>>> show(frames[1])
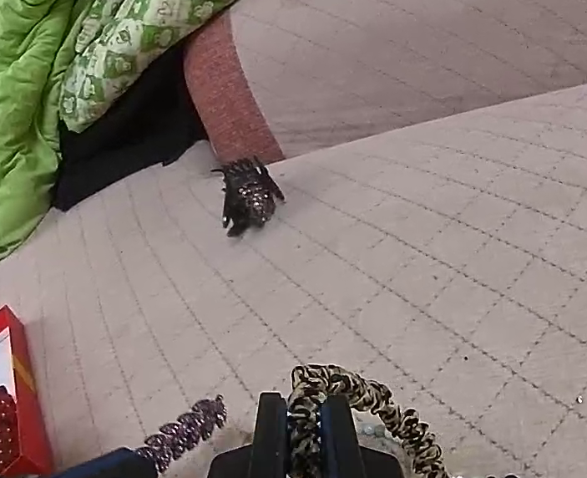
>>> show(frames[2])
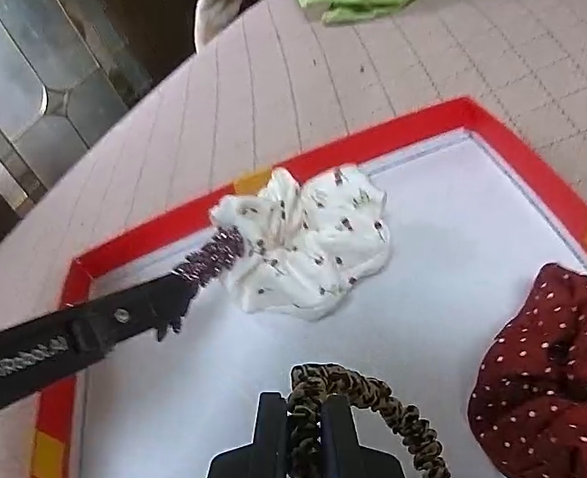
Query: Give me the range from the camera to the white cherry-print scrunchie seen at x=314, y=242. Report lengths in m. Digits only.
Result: 0.216
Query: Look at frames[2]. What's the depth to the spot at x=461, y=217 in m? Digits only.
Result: 0.247
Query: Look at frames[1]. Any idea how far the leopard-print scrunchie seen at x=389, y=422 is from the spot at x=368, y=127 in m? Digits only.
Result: 0.417
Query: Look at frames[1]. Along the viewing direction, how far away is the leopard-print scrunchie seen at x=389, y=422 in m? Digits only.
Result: 0.143
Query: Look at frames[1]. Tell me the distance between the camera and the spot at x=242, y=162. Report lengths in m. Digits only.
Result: 0.459
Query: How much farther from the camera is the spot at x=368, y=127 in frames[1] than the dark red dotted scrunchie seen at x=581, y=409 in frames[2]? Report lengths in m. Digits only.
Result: 0.394
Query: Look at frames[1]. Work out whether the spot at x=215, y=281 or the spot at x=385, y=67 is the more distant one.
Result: spot at x=385, y=67
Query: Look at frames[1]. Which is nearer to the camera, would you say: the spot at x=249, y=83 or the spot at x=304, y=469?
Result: spot at x=304, y=469
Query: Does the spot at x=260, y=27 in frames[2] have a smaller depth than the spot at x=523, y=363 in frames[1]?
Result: Nope.
